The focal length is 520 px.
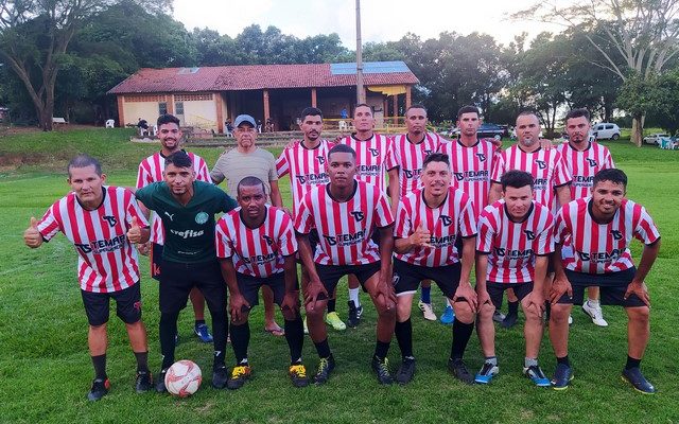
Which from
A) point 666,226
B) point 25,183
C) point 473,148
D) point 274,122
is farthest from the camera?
point 274,122

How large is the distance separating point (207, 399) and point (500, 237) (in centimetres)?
269

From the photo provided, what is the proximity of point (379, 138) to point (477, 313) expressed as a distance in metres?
2.36

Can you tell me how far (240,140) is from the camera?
5484 millimetres

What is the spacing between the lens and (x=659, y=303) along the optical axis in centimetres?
591

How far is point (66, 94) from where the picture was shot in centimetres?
3881

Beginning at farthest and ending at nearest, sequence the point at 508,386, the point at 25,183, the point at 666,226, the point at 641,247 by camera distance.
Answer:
1. the point at 25,183
2. the point at 666,226
3. the point at 641,247
4. the point at 508,386

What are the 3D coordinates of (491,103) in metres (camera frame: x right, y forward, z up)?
(14.20, 48.56, 10.14)

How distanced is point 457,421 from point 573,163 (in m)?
3.18

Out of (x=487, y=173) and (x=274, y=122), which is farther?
(x=274, y=122)

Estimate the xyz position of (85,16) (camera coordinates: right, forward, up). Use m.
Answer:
(-16.67, 34.16, 12.84)

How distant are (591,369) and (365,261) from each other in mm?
2115

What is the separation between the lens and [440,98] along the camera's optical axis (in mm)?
48312

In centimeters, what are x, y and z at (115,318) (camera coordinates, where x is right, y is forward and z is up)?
(-253, 586, -120)

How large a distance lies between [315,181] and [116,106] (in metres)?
41.5

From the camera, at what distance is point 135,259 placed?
4.40m

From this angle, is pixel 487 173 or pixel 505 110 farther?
pixel 505 110

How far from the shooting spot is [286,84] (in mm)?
35750

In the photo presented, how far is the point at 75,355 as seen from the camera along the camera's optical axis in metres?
4.96

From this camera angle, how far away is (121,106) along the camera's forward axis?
37375 millimetres

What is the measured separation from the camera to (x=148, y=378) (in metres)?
4.30

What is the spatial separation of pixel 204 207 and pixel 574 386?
327 cm

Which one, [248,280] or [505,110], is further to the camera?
[505,110]
